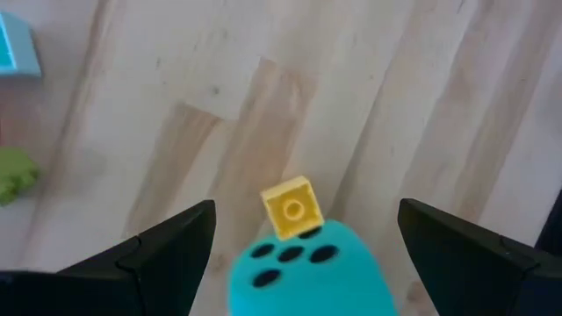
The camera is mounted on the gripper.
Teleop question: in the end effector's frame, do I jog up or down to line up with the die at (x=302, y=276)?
down

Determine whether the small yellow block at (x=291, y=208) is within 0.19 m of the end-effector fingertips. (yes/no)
yes

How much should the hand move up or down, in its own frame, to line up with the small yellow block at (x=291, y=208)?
3.7 cm down

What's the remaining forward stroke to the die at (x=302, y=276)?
1.9 cm

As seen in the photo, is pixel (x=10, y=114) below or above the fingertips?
above

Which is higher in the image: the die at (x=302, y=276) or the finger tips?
the finger tips

